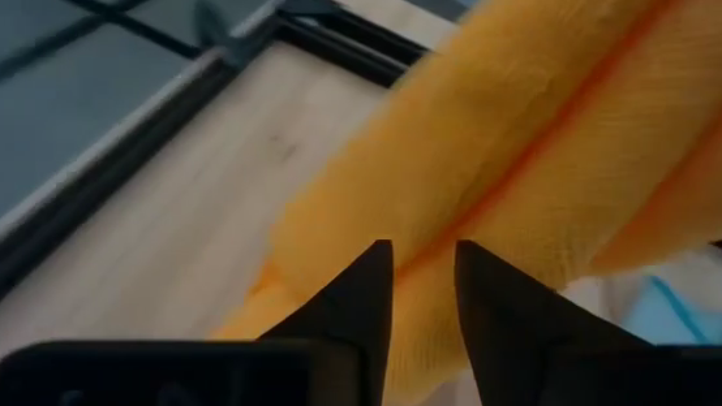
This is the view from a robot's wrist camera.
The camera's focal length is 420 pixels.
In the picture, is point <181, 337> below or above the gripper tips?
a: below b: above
a: below
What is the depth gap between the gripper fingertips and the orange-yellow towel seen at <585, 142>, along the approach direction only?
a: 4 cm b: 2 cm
b: 2 cm
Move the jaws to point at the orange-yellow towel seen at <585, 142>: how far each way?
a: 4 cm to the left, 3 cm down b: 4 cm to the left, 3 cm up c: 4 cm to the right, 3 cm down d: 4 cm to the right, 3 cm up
d: 4 cm to the right, 3 cm up
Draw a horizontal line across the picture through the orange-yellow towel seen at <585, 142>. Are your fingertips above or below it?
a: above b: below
b: below
